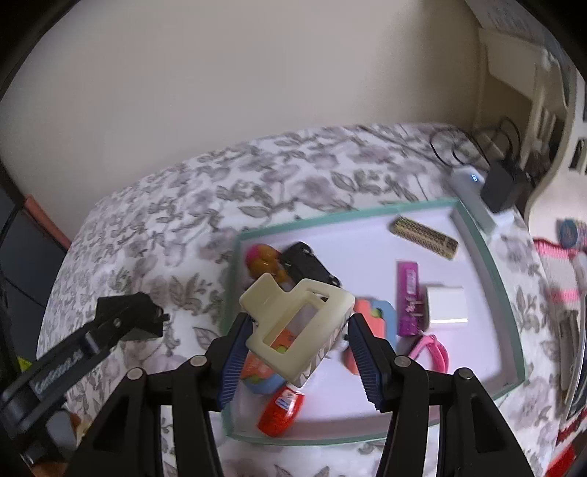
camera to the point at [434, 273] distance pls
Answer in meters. 0.217 m
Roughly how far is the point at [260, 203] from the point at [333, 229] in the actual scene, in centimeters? 13.3 cm
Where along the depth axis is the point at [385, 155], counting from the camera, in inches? 13.4 in
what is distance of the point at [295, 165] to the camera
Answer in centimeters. 37.3 cm
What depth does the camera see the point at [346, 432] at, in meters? 0.156 m
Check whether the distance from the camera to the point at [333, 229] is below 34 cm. Yes
